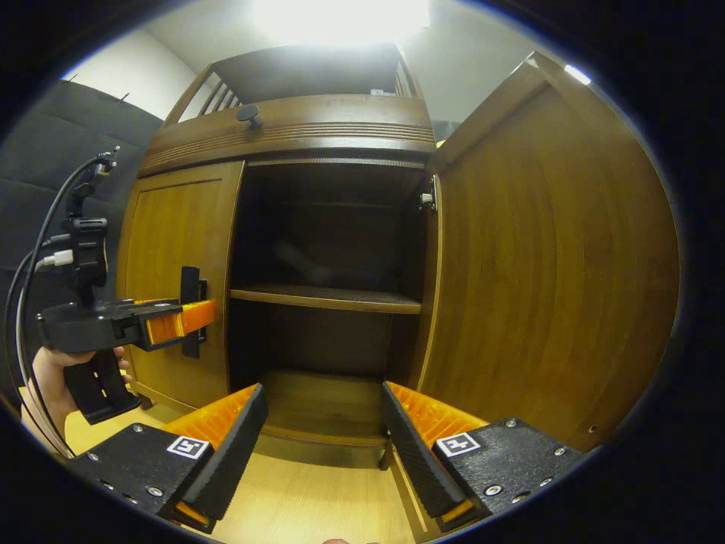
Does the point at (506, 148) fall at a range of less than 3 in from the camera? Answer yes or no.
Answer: No
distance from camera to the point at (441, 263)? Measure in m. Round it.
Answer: 0.27 m
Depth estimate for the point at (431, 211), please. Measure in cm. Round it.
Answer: 29 cm
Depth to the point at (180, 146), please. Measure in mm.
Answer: 299 mm
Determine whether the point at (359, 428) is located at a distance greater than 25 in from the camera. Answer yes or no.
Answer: No
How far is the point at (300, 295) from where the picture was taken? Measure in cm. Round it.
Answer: 32 cm
